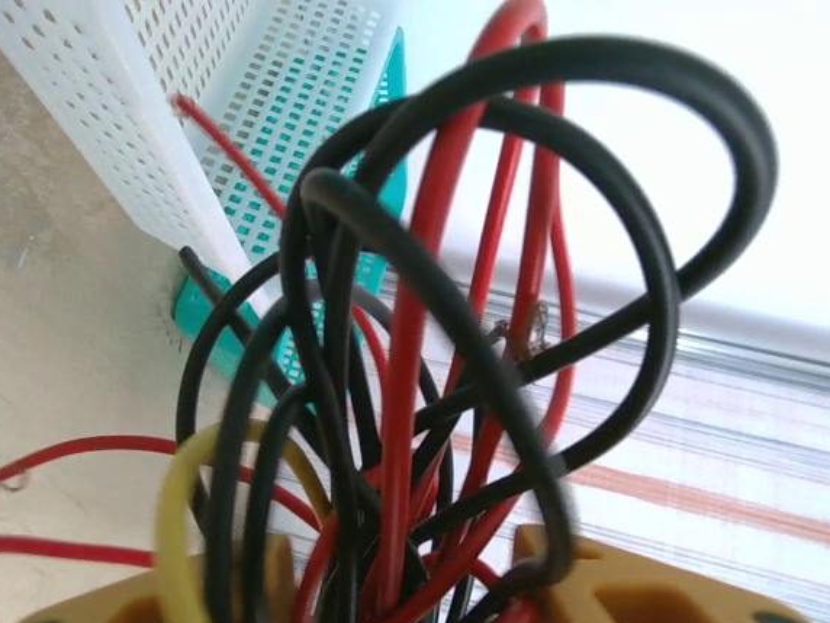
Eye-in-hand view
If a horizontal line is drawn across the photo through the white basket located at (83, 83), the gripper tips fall below it.
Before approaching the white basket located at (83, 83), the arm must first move 124 millimetres to the left and 68 millimetres up.
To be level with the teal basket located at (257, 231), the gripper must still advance 306 millimetres.
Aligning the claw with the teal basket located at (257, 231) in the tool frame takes 94 millimetres to the left and 27 millimetres down.
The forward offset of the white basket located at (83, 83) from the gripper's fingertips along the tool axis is 174 millimetres.
